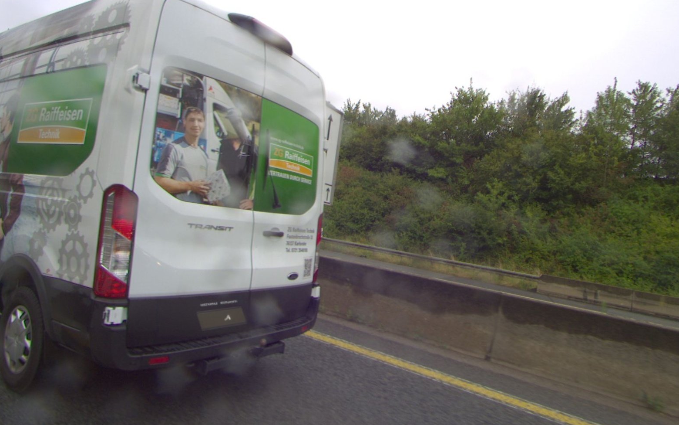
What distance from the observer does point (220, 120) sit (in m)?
2.83

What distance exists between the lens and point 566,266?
2373 centimetres

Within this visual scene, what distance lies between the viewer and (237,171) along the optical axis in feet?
9.56

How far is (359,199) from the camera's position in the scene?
33396mm

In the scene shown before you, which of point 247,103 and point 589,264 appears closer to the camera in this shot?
point 247,103

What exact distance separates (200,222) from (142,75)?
0.87 m

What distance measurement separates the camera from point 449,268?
2412 centimetres

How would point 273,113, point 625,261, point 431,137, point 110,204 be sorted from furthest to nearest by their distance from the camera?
1. point 431,137
2. point 625,261
3. point 273,113
4. point 110,204

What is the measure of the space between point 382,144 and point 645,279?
23374mm

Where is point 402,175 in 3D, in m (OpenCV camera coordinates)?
(5.32, -3.00, 35.60)

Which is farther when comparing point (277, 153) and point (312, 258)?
point (312, 258)

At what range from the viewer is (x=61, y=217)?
2.82 metres

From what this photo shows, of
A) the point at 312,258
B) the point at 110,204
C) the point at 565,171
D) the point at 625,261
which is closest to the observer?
the point at 110,204

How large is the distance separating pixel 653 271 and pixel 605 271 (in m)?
2.29

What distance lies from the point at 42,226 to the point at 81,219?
517 mm

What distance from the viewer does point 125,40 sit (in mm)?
2658

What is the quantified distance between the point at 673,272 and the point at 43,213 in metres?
27.0

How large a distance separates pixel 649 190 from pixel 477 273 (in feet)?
46.9

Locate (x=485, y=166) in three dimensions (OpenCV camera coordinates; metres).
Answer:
(11.07, -3.36, 31.83)

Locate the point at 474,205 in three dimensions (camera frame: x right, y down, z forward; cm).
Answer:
(914, -43, 2839)

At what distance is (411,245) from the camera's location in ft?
97.3

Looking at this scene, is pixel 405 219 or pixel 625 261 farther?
pixel 405 219

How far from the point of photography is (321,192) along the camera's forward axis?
376cm
